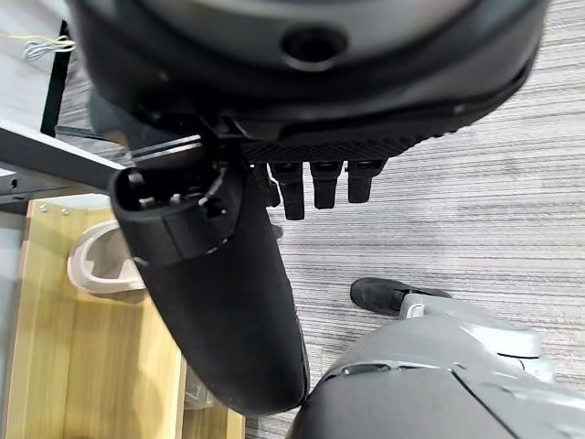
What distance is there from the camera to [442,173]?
0.571 metres

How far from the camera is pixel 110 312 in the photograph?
1.400ft

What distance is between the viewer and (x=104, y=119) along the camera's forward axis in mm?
61

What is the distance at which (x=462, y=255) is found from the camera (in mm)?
538

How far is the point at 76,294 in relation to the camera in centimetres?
45.9

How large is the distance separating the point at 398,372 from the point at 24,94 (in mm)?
1247

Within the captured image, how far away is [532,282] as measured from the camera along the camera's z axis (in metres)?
0.498

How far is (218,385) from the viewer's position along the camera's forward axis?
8.4cm

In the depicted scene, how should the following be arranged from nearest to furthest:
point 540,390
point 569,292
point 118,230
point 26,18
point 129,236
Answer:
1. point 129,236
2. point 540,390
3. point 118,230
4. point 569,292
5. point 26,18

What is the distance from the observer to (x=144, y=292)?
41.0 cm

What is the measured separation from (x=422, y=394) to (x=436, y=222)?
0.535 metres

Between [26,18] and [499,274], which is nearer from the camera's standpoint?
[499,274]

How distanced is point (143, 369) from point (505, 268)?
63.2cm

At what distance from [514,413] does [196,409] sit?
0.596m

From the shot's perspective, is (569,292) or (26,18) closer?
(569,292)

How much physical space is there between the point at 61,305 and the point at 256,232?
532 millimetres

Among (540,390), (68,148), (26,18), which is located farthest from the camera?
(26,18)

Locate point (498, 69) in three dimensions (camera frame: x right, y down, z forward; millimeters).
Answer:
(38, -29, 51)

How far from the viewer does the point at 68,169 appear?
243mm

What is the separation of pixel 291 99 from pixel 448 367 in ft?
0.368

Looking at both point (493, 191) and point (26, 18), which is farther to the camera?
point (26, 18)

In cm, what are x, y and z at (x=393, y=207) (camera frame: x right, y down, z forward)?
(21.7, -4.1, 59.1)

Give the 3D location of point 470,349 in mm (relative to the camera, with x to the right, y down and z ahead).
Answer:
(85, 59, 132)
